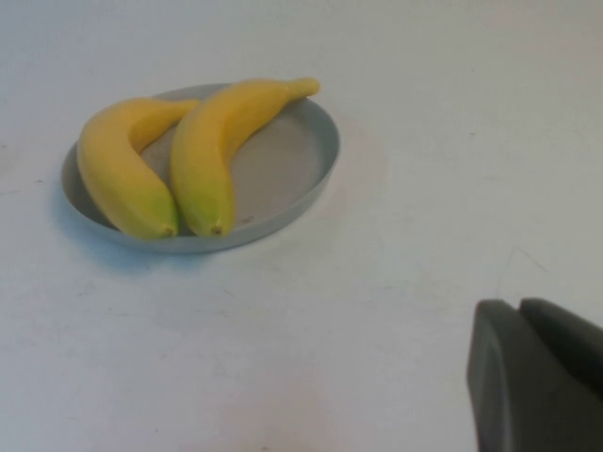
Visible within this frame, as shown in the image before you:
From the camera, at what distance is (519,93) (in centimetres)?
45.9

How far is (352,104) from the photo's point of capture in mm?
459

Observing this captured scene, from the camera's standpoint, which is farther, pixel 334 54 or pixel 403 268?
pixel 334 54

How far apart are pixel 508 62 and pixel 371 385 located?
35.4 centimetres

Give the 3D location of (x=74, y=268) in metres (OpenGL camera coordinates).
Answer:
(-0.130, -0.018, -0.333)

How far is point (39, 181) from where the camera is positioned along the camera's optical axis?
0.401 metres

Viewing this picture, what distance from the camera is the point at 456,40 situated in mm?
539

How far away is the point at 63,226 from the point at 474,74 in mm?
346

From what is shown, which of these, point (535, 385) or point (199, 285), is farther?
point (199, 285)

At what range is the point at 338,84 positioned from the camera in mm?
486

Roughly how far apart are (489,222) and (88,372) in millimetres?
238

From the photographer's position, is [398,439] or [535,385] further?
[398,439]

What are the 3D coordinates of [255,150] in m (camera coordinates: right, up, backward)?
(-0.031, 0.063, -0.408)

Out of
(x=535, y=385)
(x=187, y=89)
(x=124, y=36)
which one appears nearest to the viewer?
(x=535, y=385)

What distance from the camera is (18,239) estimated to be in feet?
1.163

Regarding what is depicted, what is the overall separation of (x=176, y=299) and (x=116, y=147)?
0.331ft

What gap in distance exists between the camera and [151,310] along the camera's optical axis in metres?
0.306

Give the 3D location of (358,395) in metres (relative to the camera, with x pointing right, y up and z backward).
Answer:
(0.027, -0.072, -0.261)

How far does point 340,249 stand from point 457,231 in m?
0.071

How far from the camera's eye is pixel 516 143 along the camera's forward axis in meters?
0.405

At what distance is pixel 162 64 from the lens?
0.532 m

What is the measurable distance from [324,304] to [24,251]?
0.609 ft

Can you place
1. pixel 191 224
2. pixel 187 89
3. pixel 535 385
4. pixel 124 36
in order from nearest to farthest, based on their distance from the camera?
pixel 535 385, pixel 191 224, pixel 187 89, pixel 124 36
